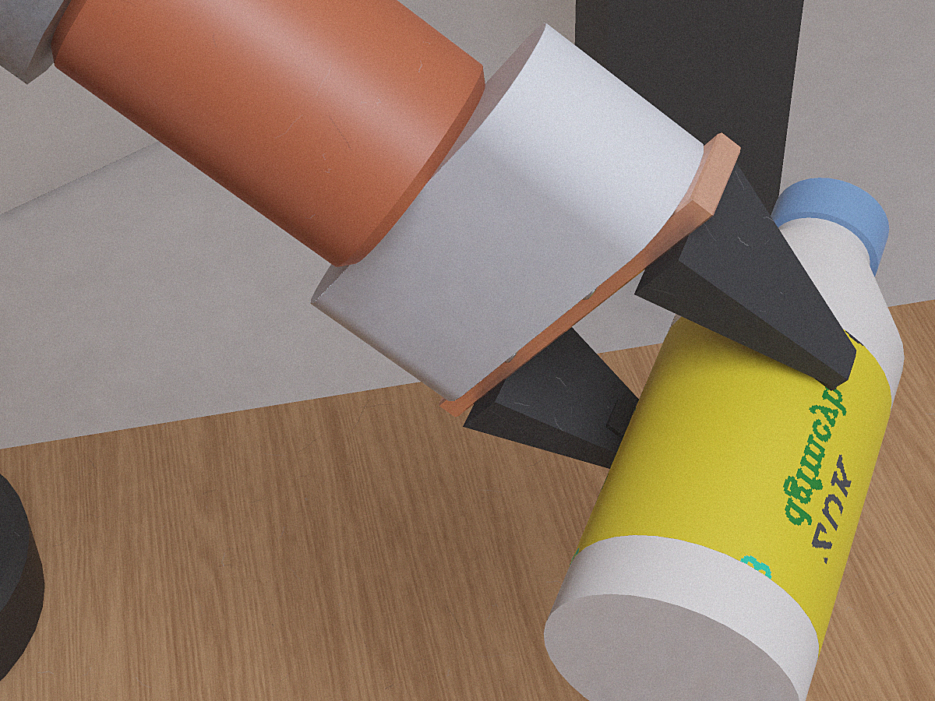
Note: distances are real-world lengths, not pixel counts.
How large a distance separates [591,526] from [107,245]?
1597mm

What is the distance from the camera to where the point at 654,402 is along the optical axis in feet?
1.20

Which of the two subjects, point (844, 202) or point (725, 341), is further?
point (844, 202)

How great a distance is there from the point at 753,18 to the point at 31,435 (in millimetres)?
837

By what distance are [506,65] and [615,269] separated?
0.05 meters

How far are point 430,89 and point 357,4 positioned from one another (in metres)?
0.02

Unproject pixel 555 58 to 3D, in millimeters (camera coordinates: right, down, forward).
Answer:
(18, -58, 326)

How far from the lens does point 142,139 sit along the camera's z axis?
200.5 centimetres

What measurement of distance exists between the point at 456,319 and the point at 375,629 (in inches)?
9.20

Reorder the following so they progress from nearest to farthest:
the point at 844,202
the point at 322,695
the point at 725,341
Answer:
1. the point at 725,341
2. the point at 844,202
3. the point at 322,695

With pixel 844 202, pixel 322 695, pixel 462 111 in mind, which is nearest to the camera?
pixel 462 111

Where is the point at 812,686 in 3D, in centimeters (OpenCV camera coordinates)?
(11.7, 11.4, 55.4)

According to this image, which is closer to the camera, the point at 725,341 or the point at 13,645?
the point at 725,341

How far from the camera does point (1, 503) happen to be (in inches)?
22.77

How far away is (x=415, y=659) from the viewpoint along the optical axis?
56.7cm

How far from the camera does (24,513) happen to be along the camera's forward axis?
0.58m

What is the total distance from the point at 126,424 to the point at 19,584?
1122 millimetres

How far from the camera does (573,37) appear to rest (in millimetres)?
2177

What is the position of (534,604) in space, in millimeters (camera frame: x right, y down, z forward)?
(24, 90, 583)

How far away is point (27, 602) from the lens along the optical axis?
0.57m

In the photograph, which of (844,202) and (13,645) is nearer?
(844,202)

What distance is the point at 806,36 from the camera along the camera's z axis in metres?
2.16

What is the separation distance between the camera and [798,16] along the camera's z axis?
1641 mm
